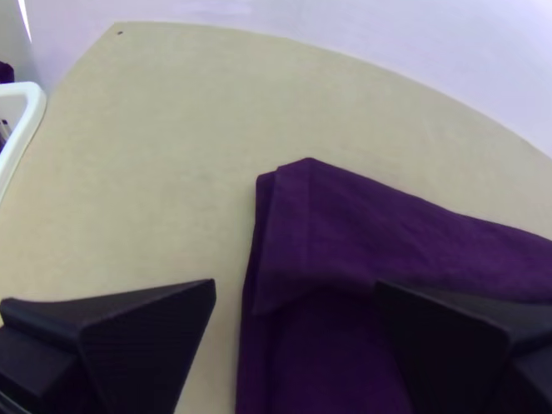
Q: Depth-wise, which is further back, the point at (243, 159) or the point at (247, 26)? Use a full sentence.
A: Of the point at (243, 159) and the point at (247, 26), the one with the larger depth is the point at (247, 26).
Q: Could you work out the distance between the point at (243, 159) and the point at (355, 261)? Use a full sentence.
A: In the real scene, the point at (243, 159) and the point at (355, 261) are separated by 10.6 cm, point to point.
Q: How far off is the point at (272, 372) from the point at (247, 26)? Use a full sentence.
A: A string stretched from the point at (247, 26) to the point at (272, 372) would measure 44.2 cm.
